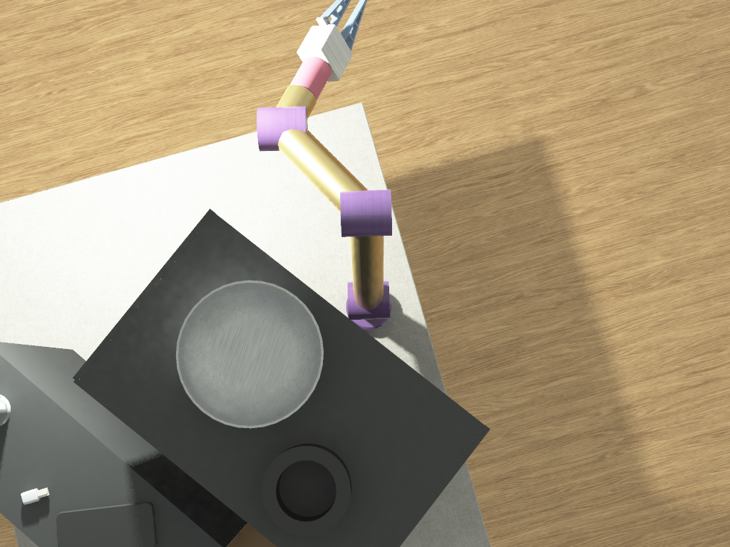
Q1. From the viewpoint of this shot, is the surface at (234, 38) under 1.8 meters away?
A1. no

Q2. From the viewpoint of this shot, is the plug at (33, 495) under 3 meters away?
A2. yes

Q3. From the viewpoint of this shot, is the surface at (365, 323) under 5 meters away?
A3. yes

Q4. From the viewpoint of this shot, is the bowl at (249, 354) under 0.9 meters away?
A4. no

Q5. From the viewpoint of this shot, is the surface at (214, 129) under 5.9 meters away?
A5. yes

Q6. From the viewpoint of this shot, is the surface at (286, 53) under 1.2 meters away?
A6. no

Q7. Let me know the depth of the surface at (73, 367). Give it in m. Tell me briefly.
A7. 1.95 meters from the camera.

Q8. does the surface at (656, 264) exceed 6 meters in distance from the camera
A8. no

